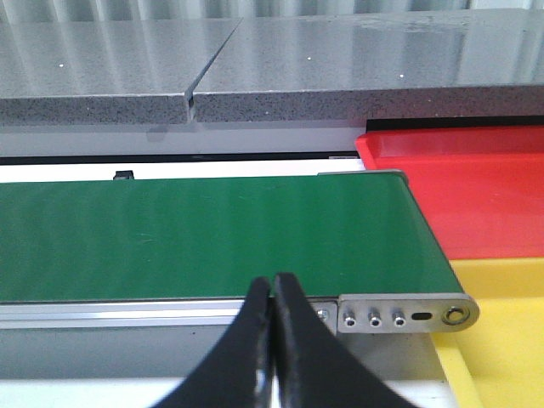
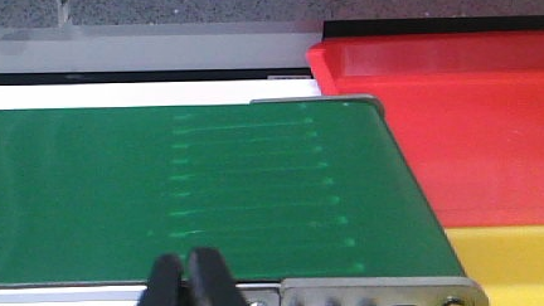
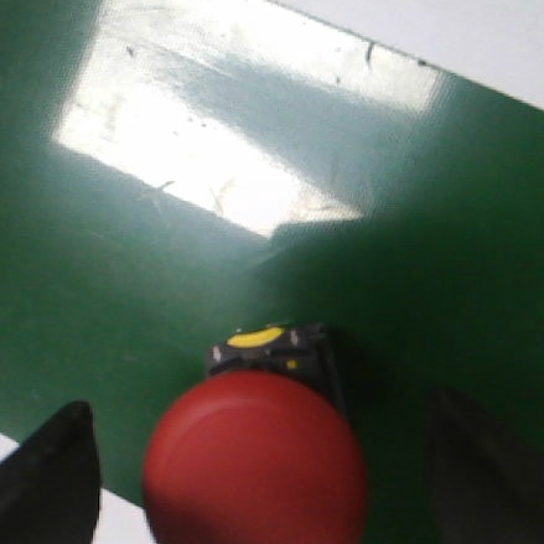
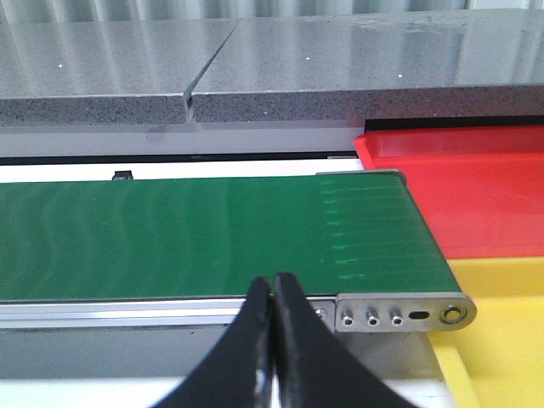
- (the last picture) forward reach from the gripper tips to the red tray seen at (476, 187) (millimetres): 357
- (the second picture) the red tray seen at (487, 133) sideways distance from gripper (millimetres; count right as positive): 223
